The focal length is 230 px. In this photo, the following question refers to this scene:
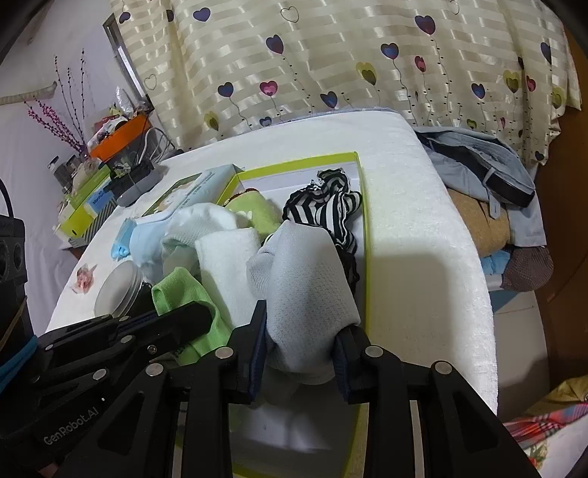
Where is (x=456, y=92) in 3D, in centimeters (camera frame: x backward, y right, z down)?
(-46.2, 47.7, -44.2)

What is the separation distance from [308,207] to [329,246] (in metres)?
0.062

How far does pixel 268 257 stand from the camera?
13.5 centimetres

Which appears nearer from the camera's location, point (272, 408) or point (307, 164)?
point (272, 408)

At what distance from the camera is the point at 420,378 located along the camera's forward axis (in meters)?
0.063

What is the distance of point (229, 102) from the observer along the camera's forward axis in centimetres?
58.6

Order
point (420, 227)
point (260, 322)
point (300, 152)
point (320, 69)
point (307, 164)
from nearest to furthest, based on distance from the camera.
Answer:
1. point (260, 322)
2. point (420, 227)
3. point (307, 164)
4. point (300, 152)
5. point (320, 69)

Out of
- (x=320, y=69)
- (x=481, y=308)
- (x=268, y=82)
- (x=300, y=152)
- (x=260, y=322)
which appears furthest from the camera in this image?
(x=268, y=82)

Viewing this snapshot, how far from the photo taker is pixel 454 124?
0.545 meters

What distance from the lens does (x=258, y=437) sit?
0.354ft

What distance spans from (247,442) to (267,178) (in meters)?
0.267

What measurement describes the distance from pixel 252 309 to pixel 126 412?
94 millimetres

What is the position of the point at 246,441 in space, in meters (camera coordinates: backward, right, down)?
(-0.106, -0.031, 0.131)

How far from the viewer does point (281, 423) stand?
0.368 feet

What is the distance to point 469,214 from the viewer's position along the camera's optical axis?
387 millimetres

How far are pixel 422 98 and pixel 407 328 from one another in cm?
66.2

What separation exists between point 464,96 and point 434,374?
76.1 cm

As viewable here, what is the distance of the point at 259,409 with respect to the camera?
0.122 meters

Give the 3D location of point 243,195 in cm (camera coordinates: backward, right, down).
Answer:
(-21.6, -4.8, -4.1)

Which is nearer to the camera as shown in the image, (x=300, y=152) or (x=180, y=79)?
(x=300, y=152)

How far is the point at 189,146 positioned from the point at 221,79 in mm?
233

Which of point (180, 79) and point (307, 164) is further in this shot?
point (180, 79)

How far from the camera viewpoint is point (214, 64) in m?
0.501
